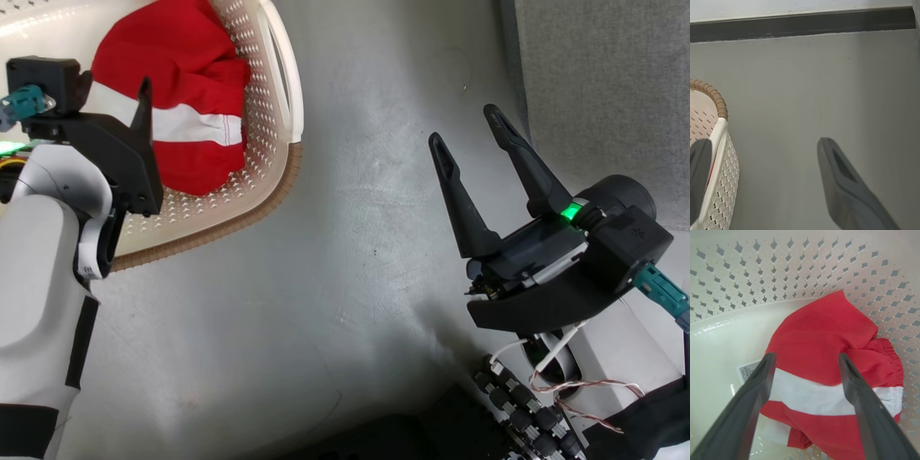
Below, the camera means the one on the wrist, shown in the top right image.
camera to the dark baseboard at x=752, y=23 distance pls
Give it in centimeters. Answer in JSON.
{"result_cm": 55.8}
What's the depth of the spot at x=739, y=120 in this frame (centimeters)? Answer in JSON.
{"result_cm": 45.6}
What's the depth of the spot at x=781, y=161 in this frame (centimeters)? Answer in JSON.
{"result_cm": 40.1}
